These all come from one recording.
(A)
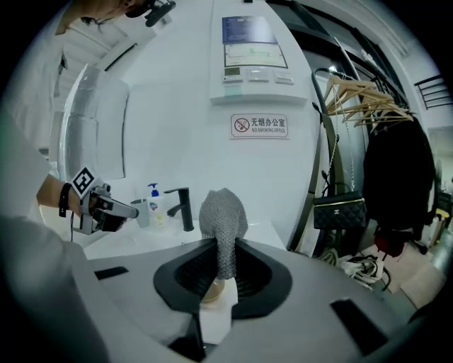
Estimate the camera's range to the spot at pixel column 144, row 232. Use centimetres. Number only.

36.9

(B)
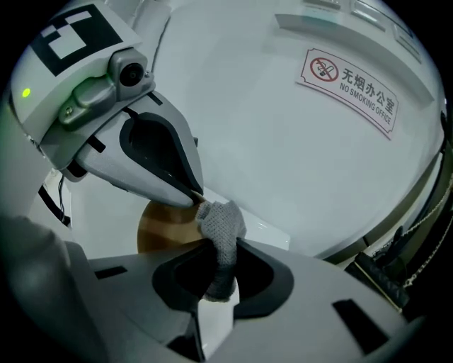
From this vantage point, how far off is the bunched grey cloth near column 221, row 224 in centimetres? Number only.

9.3

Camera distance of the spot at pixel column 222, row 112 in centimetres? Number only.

27.4

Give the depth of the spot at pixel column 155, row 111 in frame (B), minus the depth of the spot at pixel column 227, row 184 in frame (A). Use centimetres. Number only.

-38.5

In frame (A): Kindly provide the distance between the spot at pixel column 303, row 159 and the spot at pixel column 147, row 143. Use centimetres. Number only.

78.2

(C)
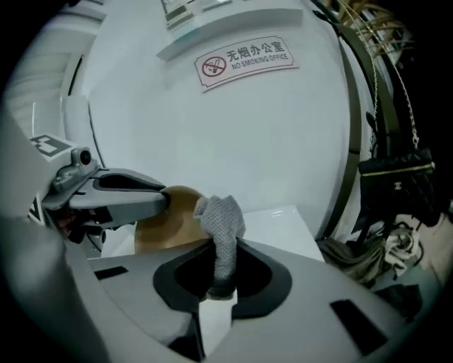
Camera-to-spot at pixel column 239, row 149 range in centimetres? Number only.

26.6

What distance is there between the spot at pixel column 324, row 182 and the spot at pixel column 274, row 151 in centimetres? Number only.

18.1

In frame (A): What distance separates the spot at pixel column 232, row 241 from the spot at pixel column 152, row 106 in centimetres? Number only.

75.0

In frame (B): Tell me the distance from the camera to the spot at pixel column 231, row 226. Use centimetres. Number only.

9.6

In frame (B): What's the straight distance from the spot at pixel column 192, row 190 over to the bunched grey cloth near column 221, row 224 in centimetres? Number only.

4.3

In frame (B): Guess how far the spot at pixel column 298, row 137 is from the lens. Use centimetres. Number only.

20.2

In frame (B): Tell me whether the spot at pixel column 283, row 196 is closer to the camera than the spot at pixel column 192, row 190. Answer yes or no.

No

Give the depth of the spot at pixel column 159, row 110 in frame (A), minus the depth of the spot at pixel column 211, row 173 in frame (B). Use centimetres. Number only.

8.5

